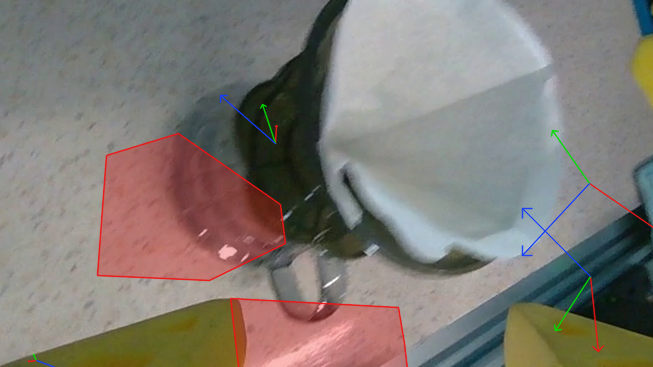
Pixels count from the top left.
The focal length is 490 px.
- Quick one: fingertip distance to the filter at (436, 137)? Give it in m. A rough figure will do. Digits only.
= 0.10
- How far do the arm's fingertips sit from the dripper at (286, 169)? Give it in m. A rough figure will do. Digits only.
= 0.12
